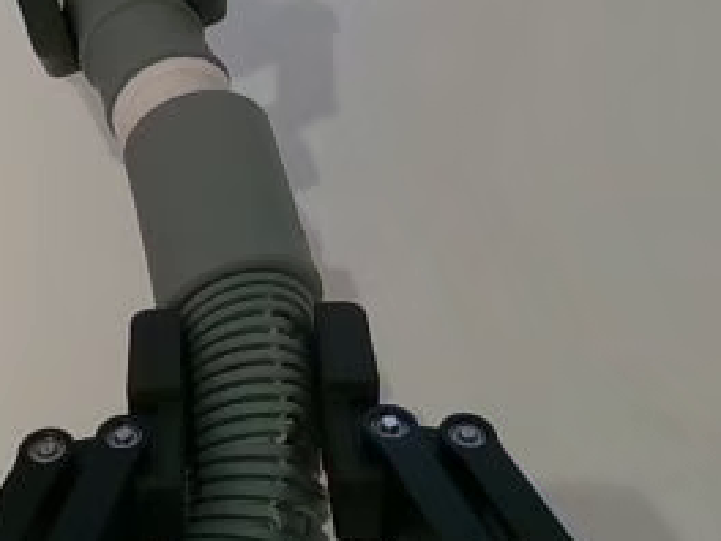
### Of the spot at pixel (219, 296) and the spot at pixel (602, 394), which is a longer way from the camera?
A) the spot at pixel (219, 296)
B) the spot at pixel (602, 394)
B)

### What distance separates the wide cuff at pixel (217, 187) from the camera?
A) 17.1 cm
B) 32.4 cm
A)

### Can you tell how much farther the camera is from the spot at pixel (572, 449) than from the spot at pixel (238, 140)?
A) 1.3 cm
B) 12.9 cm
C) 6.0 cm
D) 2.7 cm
B)

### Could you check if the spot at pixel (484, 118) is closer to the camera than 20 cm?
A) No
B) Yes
A)

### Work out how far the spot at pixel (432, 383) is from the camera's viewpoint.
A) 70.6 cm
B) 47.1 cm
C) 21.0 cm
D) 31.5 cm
D)

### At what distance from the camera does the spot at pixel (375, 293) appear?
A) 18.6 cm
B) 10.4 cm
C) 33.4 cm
C)

